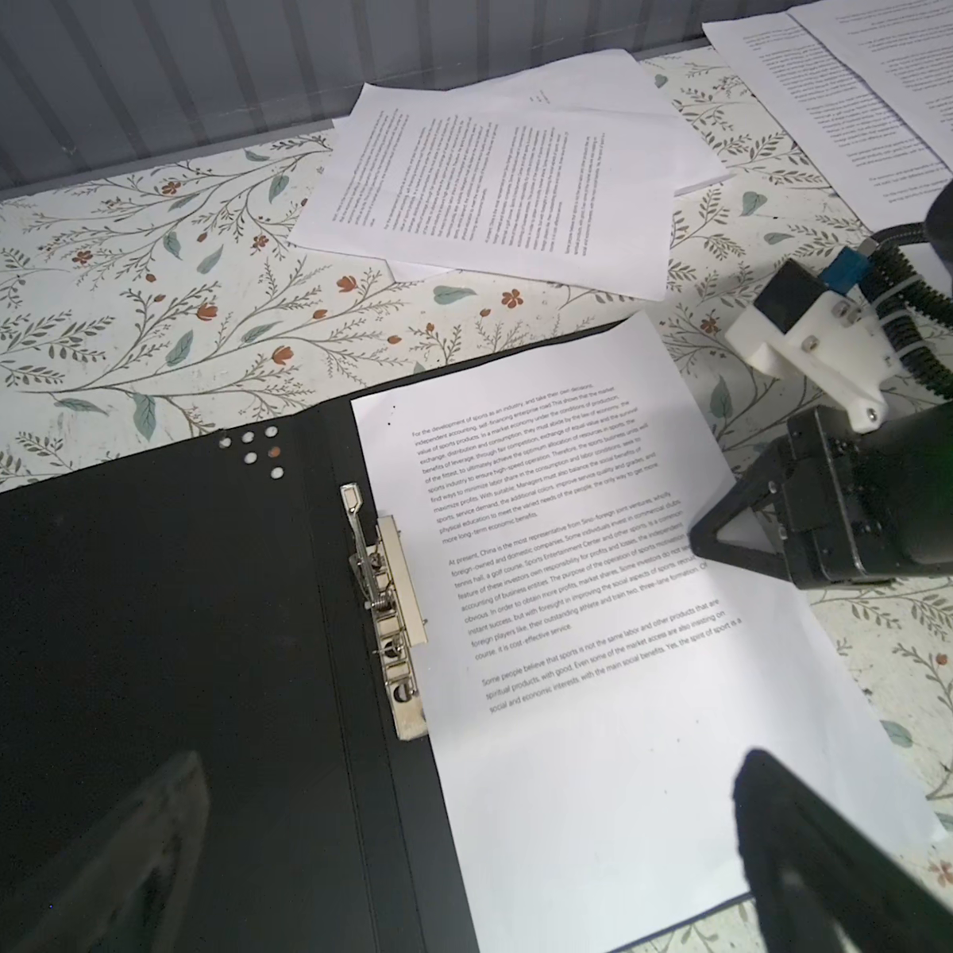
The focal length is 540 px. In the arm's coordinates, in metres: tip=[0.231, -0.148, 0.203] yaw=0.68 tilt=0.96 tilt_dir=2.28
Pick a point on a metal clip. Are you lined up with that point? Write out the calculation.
Metal clip: pixel (386, 610)
Spot straight below the gripper: (477, 788)
Error right in the image ≈ -0.049 m
Error up in the image ≈ 0.081 m
Image right, in the arm's axes = (cos(yaw), sin(yaw)) = (cos(0.68), sin(0.68)) = (0.778, 0.629)
Image up, in the arm's axes = (-sin(yaw), cos(yaw)) = (-0.629, 0.778)
Move = error right × image right + error up × image up = -0.049 × (0.778, 0.629) + 0.081 × (-0.629, 0.778) = (-0.089, 0.032) m
Target = tip + move = (0.231, -0.148) + (-0.089, 0.032) = (0.142, -0.116) m
Distance to move = √((-0.089)² + 0.032²) = 0.095 m
Lined up (within 0.02 m)? 0.095 ≥ 0.02, so no
